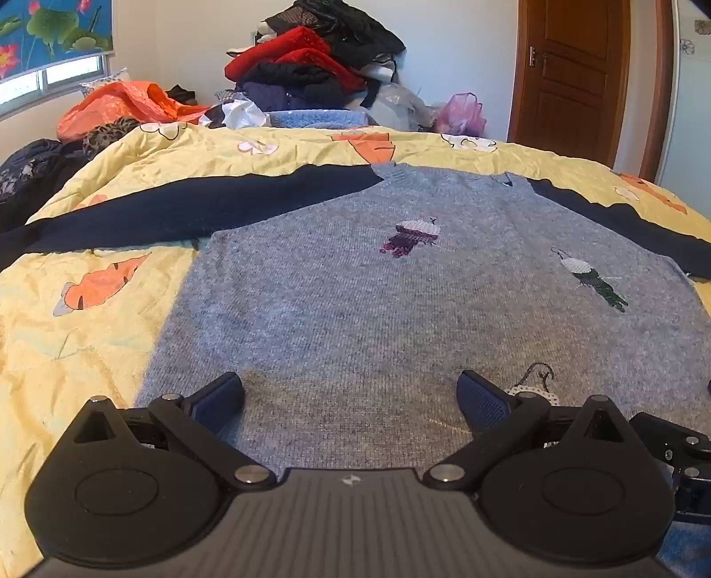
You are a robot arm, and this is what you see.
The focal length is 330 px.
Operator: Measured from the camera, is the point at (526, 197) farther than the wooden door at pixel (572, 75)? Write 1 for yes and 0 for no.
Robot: 0
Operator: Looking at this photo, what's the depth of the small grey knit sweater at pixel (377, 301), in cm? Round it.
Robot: 18cm
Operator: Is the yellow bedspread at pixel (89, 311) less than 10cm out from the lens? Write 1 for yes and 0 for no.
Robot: 0
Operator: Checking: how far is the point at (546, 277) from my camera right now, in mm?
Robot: 201mm
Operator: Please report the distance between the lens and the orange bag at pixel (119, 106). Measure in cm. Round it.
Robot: 58cm
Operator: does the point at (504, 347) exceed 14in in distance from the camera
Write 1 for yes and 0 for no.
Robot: 0
